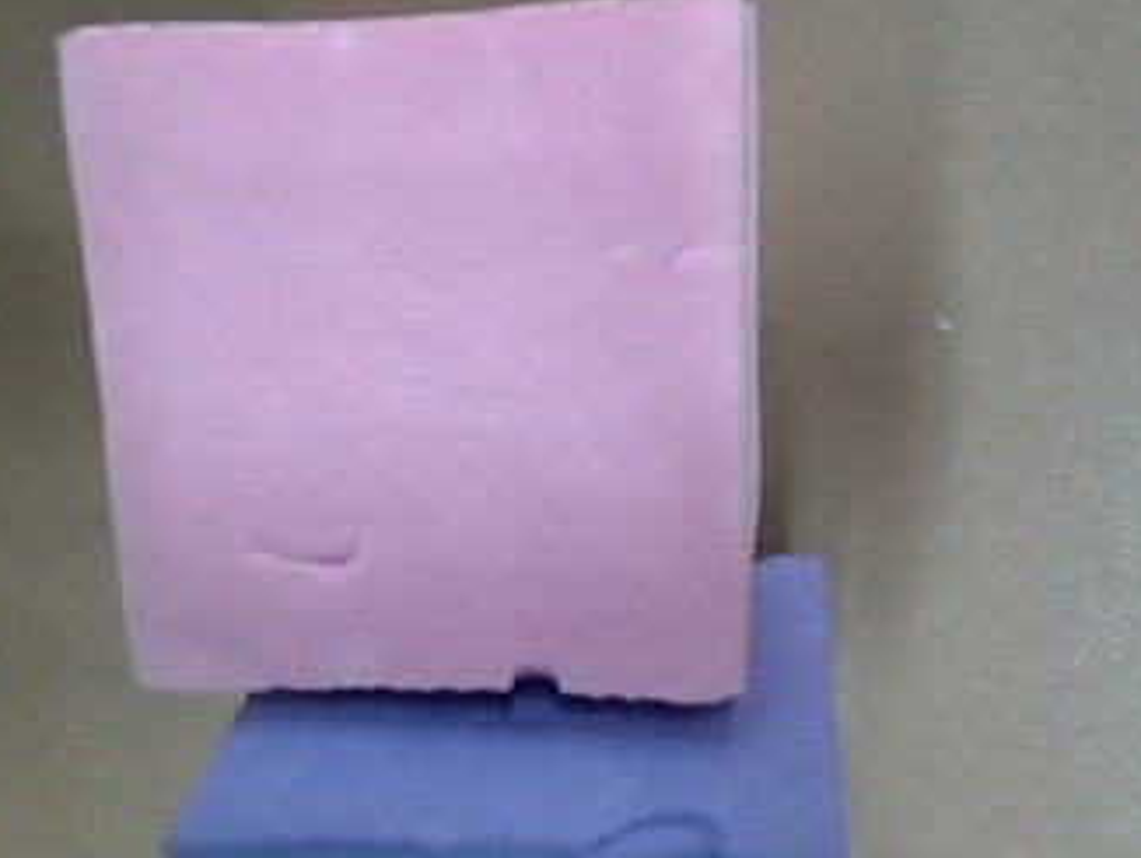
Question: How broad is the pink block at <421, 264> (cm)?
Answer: I'd say 6.0 cm.

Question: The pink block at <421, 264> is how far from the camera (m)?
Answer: Roughly 0.119 m.

